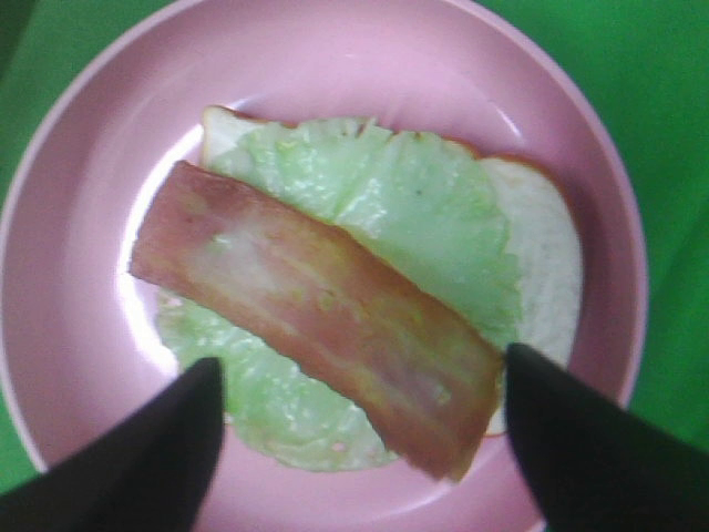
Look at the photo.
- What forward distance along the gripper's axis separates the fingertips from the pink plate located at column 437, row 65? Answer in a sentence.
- Along the gripper's pointing direction, the pink plate located at column 437, row 65 lies ahead of the fingertips by 93 millimeters.
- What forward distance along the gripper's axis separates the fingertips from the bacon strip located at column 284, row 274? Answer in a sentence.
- Along the gripper's pointing direction, the bacon strip located at column 284, row 274 lies ahead of the fingertips by 62 millimeters.
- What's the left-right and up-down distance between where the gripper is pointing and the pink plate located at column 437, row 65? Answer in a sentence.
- To face the pink plate located at column 437, row 65 head-on, the hand should translate 29 millimeters right and 62 millimeters up.
